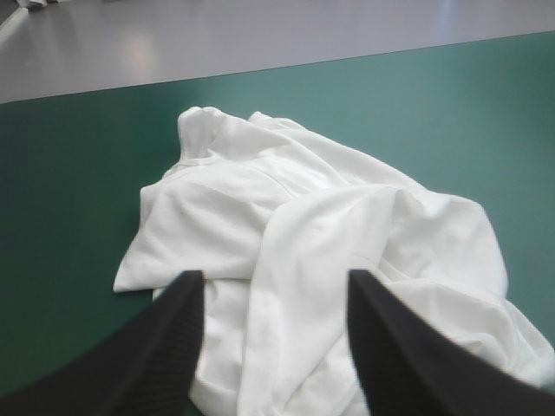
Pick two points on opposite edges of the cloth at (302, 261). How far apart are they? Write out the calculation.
Physical size ≈ 31.0 cm
Edge pixels: (121, 261), (502, 261)
Size in pixels = 502 - 121 = 381 px
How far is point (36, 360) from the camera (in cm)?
30.3
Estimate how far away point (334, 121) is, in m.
0.57
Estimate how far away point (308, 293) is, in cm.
30.8
